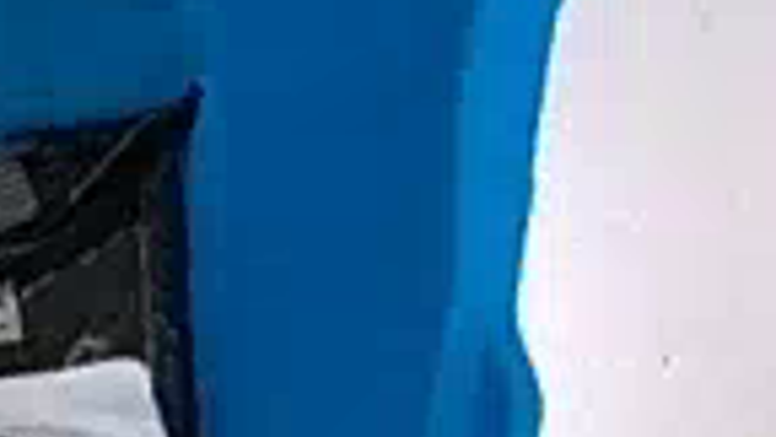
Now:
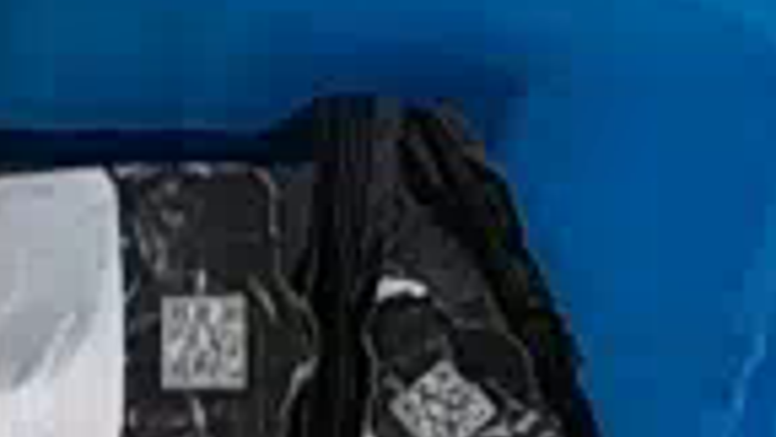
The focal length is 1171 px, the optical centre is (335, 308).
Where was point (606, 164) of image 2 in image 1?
out of view
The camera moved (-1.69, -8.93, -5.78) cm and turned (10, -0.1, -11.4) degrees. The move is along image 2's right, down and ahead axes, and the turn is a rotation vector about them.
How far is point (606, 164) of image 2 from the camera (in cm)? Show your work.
In image 1: out of view, so can't triangulate
Depth: about 23.0 cm
